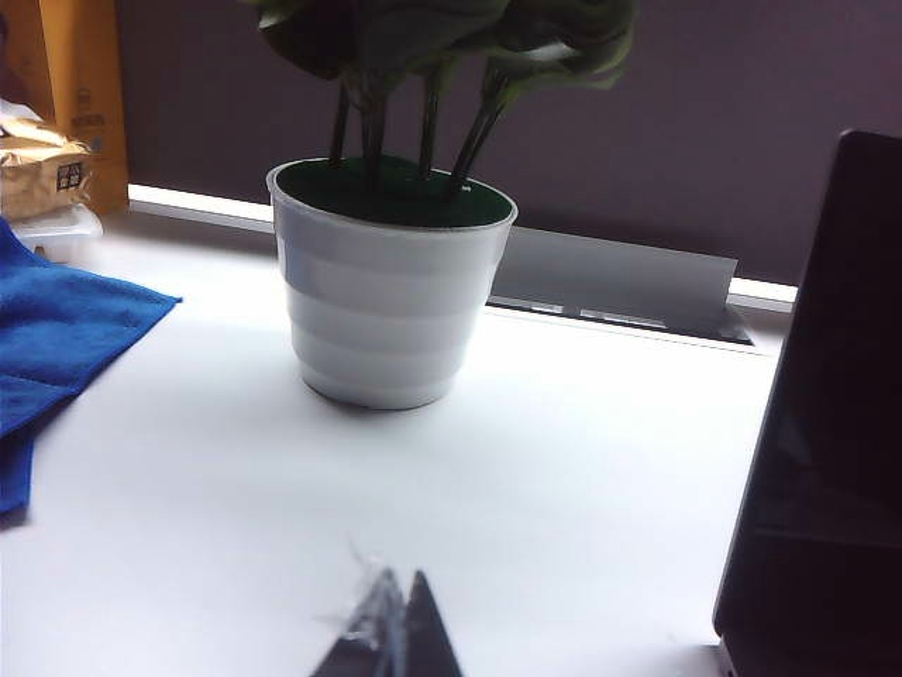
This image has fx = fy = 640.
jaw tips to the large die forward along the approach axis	Not visible
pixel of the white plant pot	(x=385, y=296)
